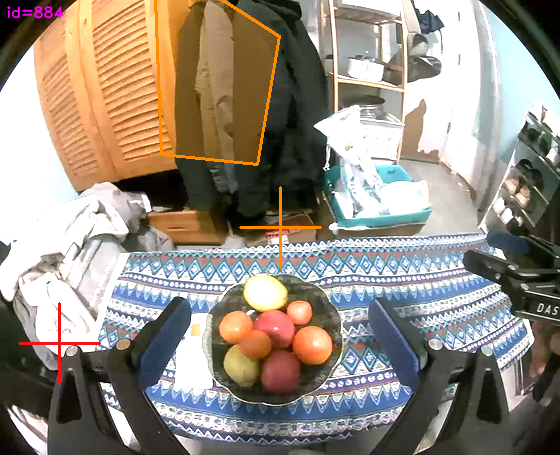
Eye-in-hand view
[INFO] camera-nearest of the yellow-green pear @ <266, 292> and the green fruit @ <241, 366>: The green fruit.
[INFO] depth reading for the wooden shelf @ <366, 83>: 59.7 cm.
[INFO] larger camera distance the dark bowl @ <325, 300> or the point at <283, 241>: The point at <283, 241>.
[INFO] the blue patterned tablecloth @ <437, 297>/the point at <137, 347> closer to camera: The point at <137, 347>.
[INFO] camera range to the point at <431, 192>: 124.9 cm.
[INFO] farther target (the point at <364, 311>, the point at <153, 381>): The point at <364, 311>.
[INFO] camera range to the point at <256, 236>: 90.8 cm.
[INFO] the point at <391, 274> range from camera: 43.4 cm.
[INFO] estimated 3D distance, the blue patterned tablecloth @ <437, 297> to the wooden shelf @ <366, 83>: 74.3 cm.
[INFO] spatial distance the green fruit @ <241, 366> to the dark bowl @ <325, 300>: 18.2 cm.
